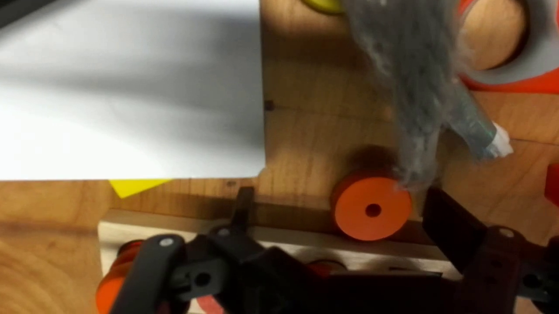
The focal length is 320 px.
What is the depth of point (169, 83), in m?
0.108
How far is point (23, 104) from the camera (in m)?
0.110
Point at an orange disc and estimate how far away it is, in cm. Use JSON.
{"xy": [356, 218], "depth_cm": 14.7}
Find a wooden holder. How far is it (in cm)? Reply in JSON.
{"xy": [297, 242], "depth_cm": 15.4}
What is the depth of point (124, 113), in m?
0.112
